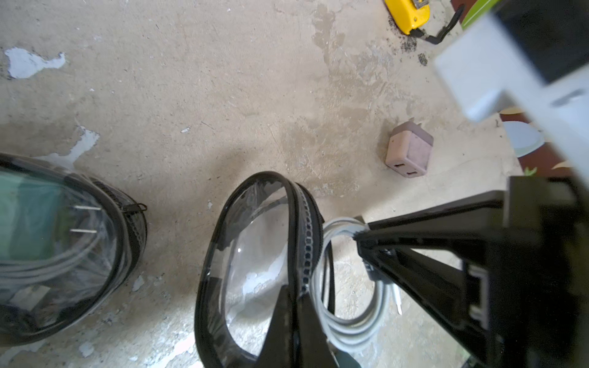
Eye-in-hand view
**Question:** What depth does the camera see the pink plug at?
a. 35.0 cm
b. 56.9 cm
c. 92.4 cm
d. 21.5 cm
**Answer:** d

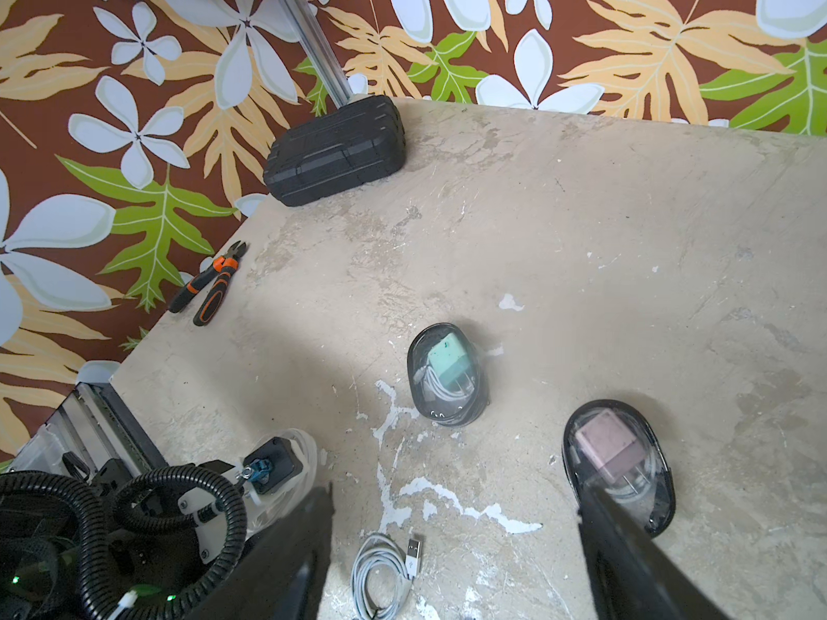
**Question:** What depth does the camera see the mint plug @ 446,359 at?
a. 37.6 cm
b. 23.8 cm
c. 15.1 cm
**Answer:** a

